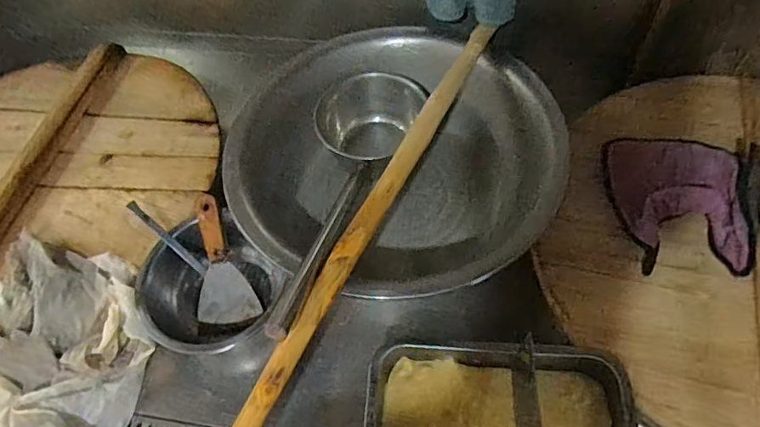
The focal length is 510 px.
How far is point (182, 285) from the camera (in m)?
0.672
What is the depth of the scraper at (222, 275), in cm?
71.6
